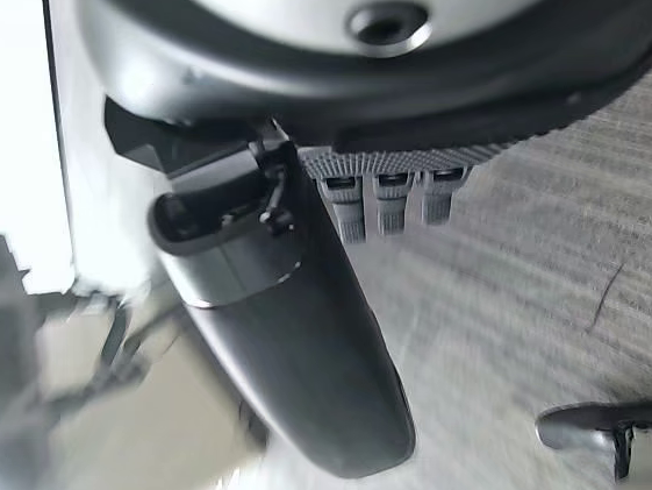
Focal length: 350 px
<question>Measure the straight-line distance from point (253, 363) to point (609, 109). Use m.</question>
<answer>0.563 meters.</answer>
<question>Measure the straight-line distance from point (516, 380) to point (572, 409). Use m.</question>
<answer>0.091 meters.</answer>
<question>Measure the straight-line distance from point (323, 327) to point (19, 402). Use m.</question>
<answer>0.858 meters.</answer>
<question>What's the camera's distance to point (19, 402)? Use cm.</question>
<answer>64.8 centimeters.</answer>
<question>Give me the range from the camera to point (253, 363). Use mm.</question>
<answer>69 millimeters.</answer>
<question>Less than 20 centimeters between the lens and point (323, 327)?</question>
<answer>Yes.</answer>
